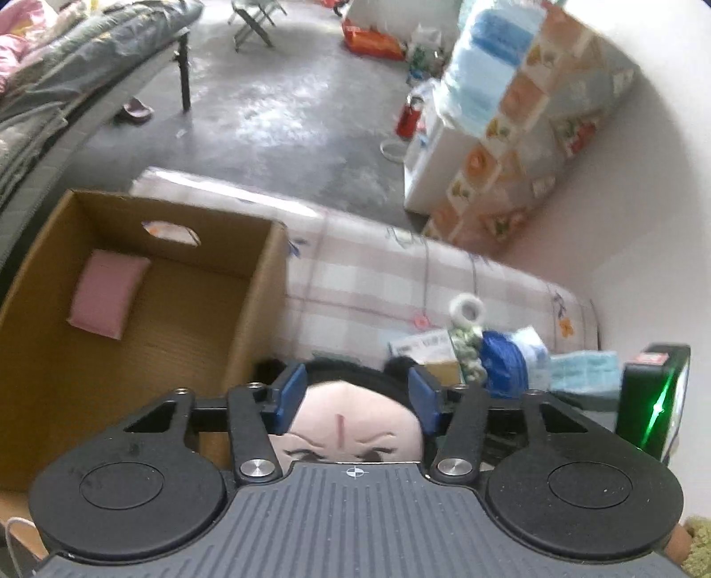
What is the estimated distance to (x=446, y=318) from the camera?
1.302 feet

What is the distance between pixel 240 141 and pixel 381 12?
146.8 cm

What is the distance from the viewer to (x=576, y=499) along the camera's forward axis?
41mm

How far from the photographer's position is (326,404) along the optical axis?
228 millimetres

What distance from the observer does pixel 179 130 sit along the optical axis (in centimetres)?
103.2

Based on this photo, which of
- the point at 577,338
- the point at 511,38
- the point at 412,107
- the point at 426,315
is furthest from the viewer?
the point at 412,107

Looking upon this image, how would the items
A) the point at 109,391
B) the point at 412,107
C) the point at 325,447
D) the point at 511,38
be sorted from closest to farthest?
the point at 325,447
the point at 109,391
the point at 511,38
the point at 412,107

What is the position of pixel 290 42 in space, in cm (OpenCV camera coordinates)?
(-40.2, -153.9, 158.2)

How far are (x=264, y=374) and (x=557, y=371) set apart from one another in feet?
1.14

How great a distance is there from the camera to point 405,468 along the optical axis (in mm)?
60

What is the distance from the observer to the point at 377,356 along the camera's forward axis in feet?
1.17

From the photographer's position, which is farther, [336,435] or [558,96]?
[558,96]

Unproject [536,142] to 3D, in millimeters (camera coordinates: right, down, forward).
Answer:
(320, -270, 488)

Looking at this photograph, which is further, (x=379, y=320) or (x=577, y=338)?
(x=577, y=338)

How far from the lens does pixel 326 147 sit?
1.12m

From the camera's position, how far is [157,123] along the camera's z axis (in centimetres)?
103.4

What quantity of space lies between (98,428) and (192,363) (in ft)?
0.46

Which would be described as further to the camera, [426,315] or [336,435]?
[426,315]

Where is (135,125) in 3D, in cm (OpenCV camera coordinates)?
(-90.1, -68.7, 101.0)

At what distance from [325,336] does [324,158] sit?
35.57 inches

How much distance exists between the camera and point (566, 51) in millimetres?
343

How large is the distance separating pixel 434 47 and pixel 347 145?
109.2 cm

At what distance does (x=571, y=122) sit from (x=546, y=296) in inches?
12.06
